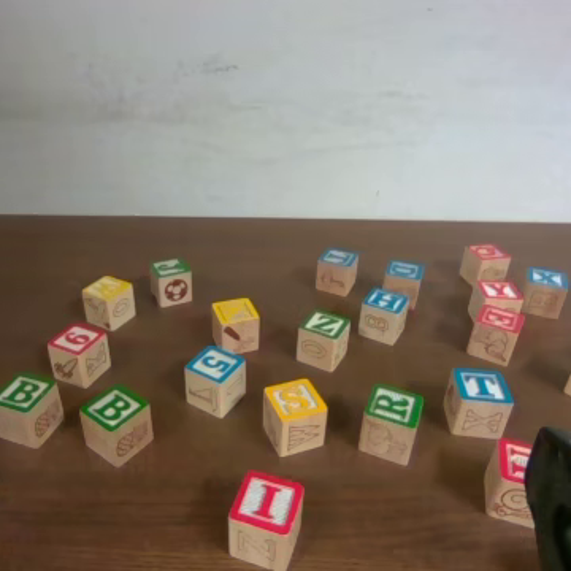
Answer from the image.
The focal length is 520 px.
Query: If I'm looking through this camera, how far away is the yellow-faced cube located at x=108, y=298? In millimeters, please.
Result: 415 millimeters
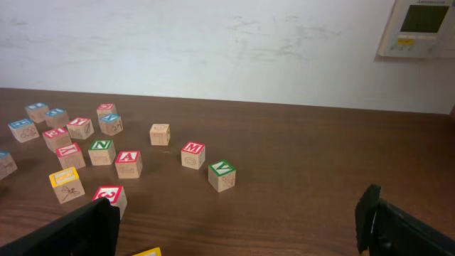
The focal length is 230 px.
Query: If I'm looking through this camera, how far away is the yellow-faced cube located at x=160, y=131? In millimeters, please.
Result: 421 millimeters
